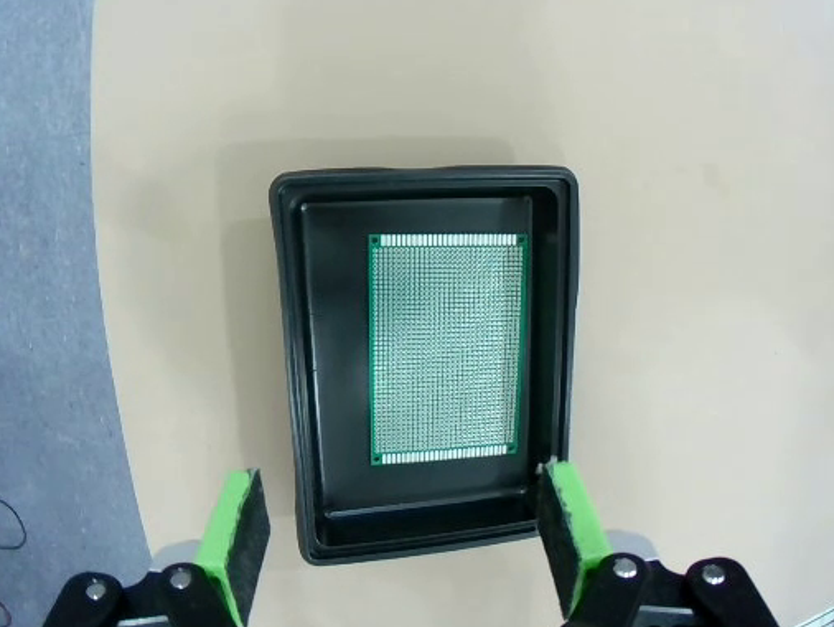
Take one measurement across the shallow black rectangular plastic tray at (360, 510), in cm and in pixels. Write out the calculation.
True size ≈ 13.4 cm
Opposite edges: (287, 370), (573, 346)
Size in pixels = sqrt((573 - 287)^2 + (370 - 346)^2) = 287 px
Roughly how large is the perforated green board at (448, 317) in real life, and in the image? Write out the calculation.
True size ≈ 11.8 cm
Opposite edges: (448, 235), (448, 459)
Size in pixels = 459 - 235 = 224 px
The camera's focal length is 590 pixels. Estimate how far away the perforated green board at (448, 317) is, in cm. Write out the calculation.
Distance = focal length * true size / size in pixels = 590 * 11.8 / 224 = 31.1 cm
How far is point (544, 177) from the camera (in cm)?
26.0
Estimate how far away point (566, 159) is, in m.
0.291
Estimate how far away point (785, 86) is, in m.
0.305
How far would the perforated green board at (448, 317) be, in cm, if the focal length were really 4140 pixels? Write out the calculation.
Distance = focal length * true size / size in pixels = 4140 * 11.8 / 224 = 218.1 cm
